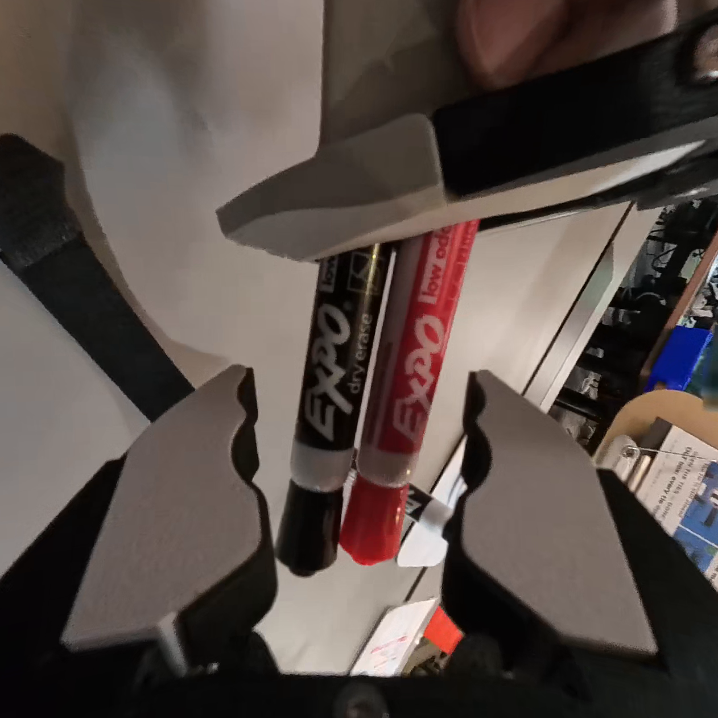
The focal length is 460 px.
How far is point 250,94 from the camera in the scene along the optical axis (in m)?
0.174

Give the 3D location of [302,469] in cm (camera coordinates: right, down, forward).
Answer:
(-1.5, 3.0, 11.9)

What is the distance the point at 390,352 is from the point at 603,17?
71mm

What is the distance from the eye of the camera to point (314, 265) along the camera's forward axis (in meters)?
0.228

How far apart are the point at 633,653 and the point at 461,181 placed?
0.074 meters

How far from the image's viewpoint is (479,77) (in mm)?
81

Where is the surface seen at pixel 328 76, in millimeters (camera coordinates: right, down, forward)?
(-6, -52, 90)

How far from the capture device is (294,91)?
187 millimetres

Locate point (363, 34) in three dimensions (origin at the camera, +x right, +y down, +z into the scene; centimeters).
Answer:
(0.1, -5.7, 8.8)

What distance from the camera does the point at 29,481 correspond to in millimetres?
161

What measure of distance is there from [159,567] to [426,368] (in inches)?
2.82

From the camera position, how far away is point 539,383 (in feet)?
2.025

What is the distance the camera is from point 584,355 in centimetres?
210.6

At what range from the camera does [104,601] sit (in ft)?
0.206

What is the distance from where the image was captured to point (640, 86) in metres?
0.066

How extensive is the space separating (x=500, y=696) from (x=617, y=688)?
1.7 cm
